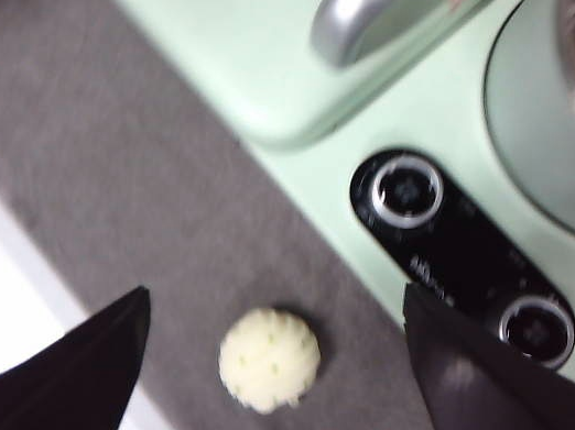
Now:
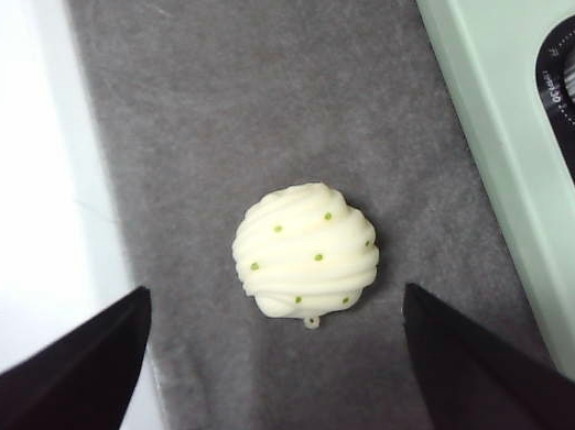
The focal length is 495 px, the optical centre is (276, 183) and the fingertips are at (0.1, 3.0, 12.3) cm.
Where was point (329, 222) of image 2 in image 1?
[273, 342]
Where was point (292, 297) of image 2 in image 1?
[271, 397]
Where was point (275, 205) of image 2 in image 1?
[237, 339]
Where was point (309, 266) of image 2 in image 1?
[271, 377]
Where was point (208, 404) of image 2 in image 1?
out of view
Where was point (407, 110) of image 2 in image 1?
[299, 227]
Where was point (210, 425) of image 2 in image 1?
out of view
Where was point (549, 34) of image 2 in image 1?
[352, 180]
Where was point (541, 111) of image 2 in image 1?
[366, 231]
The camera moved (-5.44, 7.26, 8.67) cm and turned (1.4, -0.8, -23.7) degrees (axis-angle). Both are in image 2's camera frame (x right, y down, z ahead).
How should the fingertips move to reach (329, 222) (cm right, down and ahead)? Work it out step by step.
In image 1: (273, 342)
Lens distortion: small
Corrected for the turn = (273, 342) rotated by (-1.4, 0.8, 23.7) degrees = (213, 342)
Disparity in y = 342 - 222 = 120 px
Pixels from centre = 342 - 183 = 159 px
Depth = (focal length × move down - pixels from centre × move ahead) / disparity = (495 × 7.26 - 159 × 8.67) / 120 = (3593.7 - 1378.53) / 120 = 2215.17 / 120 = 18.5 cm
Right of the camera = (x - centre x) × depth / focal length = (329 - 276) × 18.5 / 495 = 2.0 cm
Down from the camera = (y - centre y) × depth / focal length = (222 - 183) × 18.5 / 495 = 1.5 cm
From the fingertips = (right, down, depth) - fingertips = (2.0, 1.5, 18.5) - (0.1, 3.0, 12.3) = (1.9, -1.5, 6.2) cm
Between the fingers? no
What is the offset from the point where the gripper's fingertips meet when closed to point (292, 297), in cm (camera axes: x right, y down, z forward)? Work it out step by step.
In image 1: (271, 397)
Lens distortion: small
Corrected for the turn = (271, 397) rotated by (-1.4, 0.8, 23.7) degrees = (189, 392)
Disparity in x = 189 - 292 = -103 px
Pixels from centre = 189 - 276 = -87 px
Depth = (focal length × move right - pixels from centre × move ahead) / disparity = (495 × (-5.44) - (-87) × 8.67) / (-103) = (-2692.8 - (-754.29)) / (-103) = -1938.51 / (-103) = 18.8 cm
Right of the camera = (x - centre x) × depth / focal length = (292 - 276) × 18.8 / 495 = 0.6 cm
Down from the camera = (y - centre y) × depth / focal length = (297 - 183) × 18.8 / 495 = 4.3 cm
From the fingertips = (right, down, depth) - fingertips = (0.6, 4.3, 18.8) - (0.1, 3.0, 12.3) = (0.5, 1.3, 6.5) cm
Between the fingers? no
